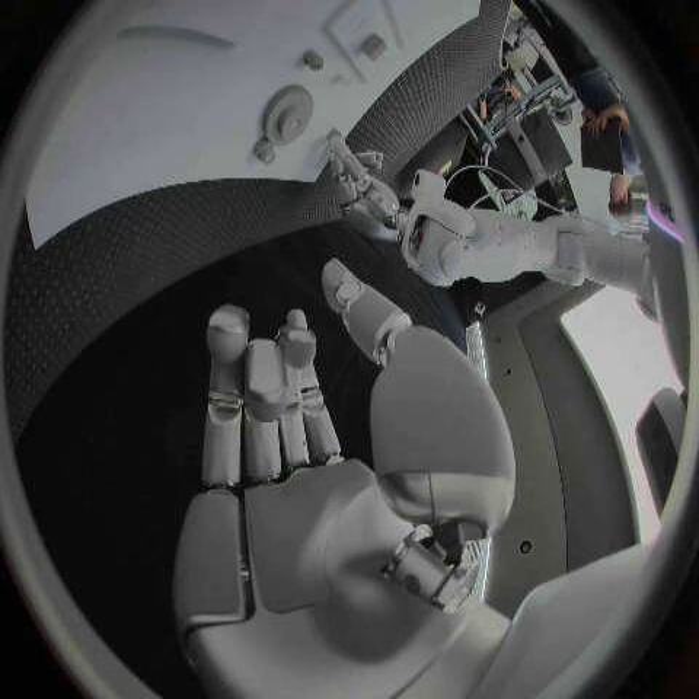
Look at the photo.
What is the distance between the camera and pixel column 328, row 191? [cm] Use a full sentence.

Pixel column 328, row 191 sits 39.5 cm from the camera.

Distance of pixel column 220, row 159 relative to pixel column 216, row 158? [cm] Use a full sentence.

Pixel column 220, row 159 lies at a distance from pixel column 216, row 158 of about 0.6 cm.

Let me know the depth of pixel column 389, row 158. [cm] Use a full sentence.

The range from the camera to pixel column 389, row 158 is 44.5 cm.

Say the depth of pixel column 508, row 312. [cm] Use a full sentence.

From the lens, pixel column 508, row 312 is about 250.4 cm away.

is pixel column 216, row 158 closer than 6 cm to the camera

No.

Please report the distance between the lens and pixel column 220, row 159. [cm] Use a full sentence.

The z-distance from the camera to pixel column 220, row 159 is 13.9 cm.

